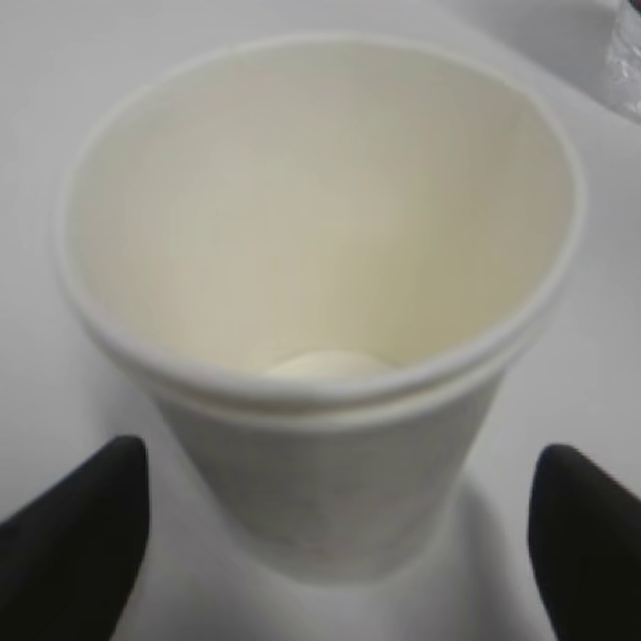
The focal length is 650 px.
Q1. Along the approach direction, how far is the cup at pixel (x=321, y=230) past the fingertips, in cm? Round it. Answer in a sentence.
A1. Looking down the gripper's axis, the fingertips are behind the cup at pixel (x=321, y=230) by 3 cm.

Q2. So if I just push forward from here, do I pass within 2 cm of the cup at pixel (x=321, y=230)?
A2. No

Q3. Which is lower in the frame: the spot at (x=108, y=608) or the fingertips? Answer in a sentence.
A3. The spot at (x=108, y=608) is lower in the frame.

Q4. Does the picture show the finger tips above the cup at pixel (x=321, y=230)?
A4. No.

